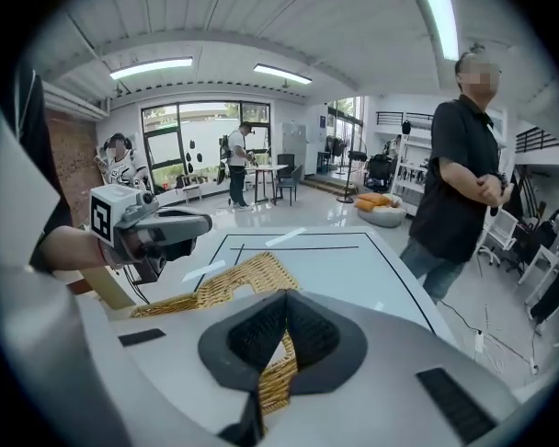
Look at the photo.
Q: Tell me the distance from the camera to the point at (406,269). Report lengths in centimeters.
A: 29 cm
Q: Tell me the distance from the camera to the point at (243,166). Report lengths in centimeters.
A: 236 cm
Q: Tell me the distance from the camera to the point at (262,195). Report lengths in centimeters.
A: 330 cm
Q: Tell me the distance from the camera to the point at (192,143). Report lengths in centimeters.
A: 307 cm
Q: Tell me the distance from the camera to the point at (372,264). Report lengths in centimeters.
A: 33 cm
